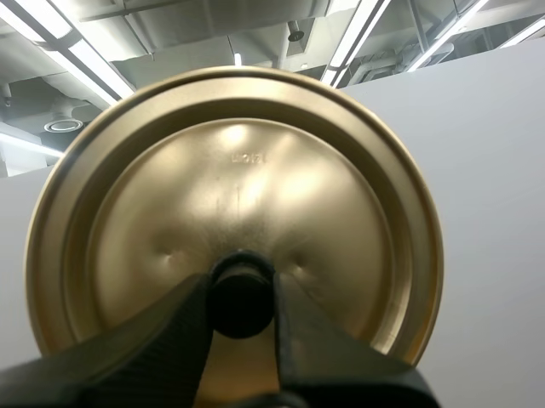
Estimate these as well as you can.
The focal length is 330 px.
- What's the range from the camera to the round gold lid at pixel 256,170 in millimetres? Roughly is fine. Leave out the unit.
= 141
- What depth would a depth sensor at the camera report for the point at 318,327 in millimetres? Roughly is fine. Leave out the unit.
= 78
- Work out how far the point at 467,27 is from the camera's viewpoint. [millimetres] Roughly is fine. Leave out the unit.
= 2772
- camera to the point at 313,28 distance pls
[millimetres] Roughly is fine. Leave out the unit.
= 2752
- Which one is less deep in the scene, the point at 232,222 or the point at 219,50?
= point at 232,222
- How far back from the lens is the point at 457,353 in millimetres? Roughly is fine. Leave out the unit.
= 398
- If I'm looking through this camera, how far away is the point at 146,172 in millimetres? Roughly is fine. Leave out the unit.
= 139
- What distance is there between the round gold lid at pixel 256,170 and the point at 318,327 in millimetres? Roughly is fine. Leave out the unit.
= 79
